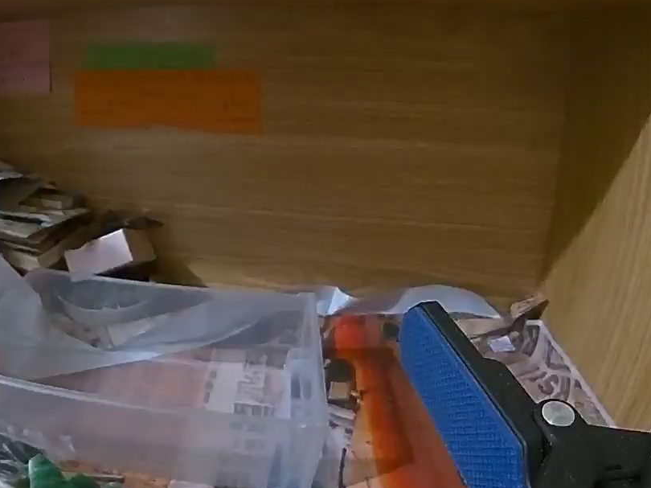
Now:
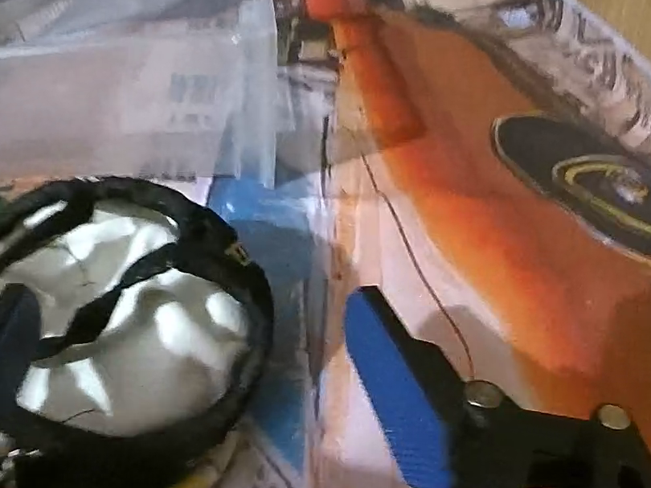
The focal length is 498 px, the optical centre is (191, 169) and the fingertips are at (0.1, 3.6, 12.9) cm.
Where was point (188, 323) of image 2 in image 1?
out of view
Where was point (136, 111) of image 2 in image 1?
[208, 431]
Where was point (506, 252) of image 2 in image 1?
out of view
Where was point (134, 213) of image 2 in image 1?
out of view
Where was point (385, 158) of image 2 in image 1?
[382, 481]
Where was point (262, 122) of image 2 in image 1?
[306, 460]
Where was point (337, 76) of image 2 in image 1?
[355, 415]
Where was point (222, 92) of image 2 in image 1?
[271, 423]
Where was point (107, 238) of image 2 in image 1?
out of view
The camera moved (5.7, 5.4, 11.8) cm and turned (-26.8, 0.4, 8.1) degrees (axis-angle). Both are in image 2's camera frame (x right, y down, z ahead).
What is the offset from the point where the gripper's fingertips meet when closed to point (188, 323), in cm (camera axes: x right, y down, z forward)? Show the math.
Same point in image 1: out of view, so can't triangulate
Depth ≈ 12.6 cm
Right of the camera = (x − centre x) × depth / focal length = (188 − 191) × 12.6 / 498 = -0.1 cm
Down from the camera = (y − centre y) × depth / focal length = (323 − 169) × 12.6 / 498 = 3.9 cm
From the fingertips = (right, down, depth) − fingertips = (-0.1, 3.9, 12.6) − (0.1, 3.6, 12.9) = (-0.2, 0.3, -0.3) cm
Would the fingertips close on that exact spot? yes
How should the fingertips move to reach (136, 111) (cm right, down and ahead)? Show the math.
Same point in image 1: (208, 431)
Lens distortion: too large to triangulate
Depth ≈ 20.4 cm
Right of the camera = (x − centre x) × depth / focal length = (136 − 191) × 20.4 / 498 = -2.3 cm
Down from the camera = (y − centre y) × depth / focal length = (111 − 169) × 20.4 / 498 = -2.4 cm
From the fingertips = (right, down, depth) − fingertips = (-2.3, -2.4, 20.4) − (0.1, 3.6, 12.9) = (-2.4, -6.0, 7.5) cm
Would the fingertips close on that exact spot? no
